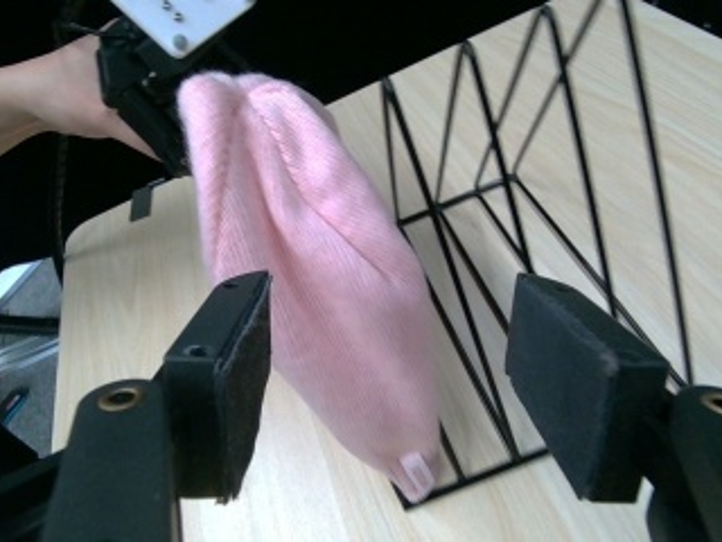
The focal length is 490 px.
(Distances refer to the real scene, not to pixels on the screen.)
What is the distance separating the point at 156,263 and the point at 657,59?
17.96 inches

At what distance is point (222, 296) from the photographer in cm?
8.9

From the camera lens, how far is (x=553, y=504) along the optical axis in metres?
0.246

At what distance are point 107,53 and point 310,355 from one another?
20.3 centimetres

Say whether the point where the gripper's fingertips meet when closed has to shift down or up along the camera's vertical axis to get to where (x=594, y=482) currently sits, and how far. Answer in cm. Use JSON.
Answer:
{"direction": "down", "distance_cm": 2.6}

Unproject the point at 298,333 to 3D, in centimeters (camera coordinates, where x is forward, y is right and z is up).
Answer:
(17.2, -2.2, -2.2)

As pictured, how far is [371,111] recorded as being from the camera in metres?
0.469

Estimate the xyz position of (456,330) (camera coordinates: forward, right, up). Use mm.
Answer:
(314, 61, -38)

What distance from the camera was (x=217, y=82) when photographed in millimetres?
168

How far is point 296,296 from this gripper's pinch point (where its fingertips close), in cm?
6.4

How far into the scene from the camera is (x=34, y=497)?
0.204ft

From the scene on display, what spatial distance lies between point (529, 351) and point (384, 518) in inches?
7.99

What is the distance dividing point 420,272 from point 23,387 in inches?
55.69

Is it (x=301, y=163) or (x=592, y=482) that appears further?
(x=301, y=163)

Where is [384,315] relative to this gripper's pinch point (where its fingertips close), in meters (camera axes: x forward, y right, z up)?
(0.065, 0.004, -0.009)

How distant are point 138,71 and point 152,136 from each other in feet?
0.120

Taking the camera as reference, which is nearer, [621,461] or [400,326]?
[621,461]

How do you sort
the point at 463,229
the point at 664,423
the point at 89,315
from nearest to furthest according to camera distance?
1. the point at 664,423
2. the point at 463,229
3. the point at 89,315

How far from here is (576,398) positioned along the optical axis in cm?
7.9

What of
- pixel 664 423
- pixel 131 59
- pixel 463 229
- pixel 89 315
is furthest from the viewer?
pixel 89 315

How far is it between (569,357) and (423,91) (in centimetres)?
43.0

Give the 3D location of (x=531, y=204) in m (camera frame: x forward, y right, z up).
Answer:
(0.358, 0.122, 0.048)

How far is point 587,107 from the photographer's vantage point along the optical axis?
0.401m

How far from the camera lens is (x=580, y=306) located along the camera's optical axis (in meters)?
0.087

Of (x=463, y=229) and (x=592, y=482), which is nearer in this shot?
(x=592, y=482)

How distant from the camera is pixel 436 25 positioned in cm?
118.2

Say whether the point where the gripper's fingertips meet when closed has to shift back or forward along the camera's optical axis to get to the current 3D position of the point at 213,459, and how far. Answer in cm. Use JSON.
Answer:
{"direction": "back", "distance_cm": 4.1}
